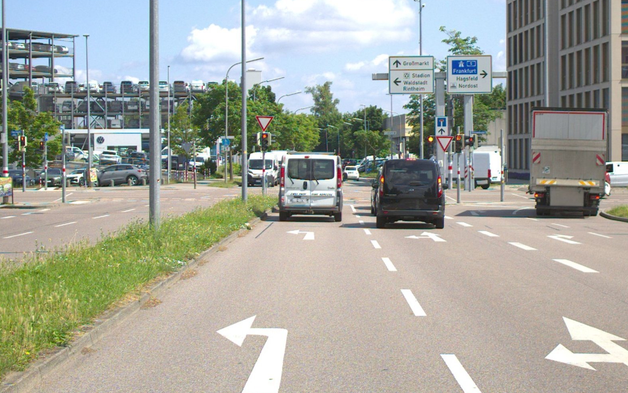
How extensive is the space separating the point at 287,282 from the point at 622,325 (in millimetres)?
5684

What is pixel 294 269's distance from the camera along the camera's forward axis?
20.3 meters

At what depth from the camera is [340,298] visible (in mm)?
16203

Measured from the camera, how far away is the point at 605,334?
12.8 m

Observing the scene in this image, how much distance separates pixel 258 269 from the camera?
2025 centimetres

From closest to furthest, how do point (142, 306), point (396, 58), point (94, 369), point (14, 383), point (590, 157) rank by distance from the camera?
point (14, 383) < point (94, 369) < point (142, 306) < point (590, 157) < point (396, 58)

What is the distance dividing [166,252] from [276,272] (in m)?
1.59

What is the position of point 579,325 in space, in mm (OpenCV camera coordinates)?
(2630, 1274, 13619)

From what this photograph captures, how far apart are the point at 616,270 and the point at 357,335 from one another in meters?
8.85

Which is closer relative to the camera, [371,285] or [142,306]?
[142,306]

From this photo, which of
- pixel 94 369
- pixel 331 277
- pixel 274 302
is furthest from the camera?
pixel 331 277

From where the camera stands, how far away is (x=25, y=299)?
1225cm

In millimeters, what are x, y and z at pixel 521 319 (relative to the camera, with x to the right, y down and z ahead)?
(2122, 1249, 14032)

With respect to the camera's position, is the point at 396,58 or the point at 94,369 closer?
the point at 94,369

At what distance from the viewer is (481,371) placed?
10.5m

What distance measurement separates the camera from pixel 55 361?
33.1 feet

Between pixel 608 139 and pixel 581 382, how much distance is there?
37.5m

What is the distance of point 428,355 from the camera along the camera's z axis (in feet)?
37.3

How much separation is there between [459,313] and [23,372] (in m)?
6.31

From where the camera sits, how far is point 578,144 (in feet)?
153

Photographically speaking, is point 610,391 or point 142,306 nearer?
point 610,391

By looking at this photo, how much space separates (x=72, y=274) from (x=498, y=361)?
6463mm

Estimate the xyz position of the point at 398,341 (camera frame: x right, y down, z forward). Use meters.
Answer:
(0.75, 1.28, 12.22)
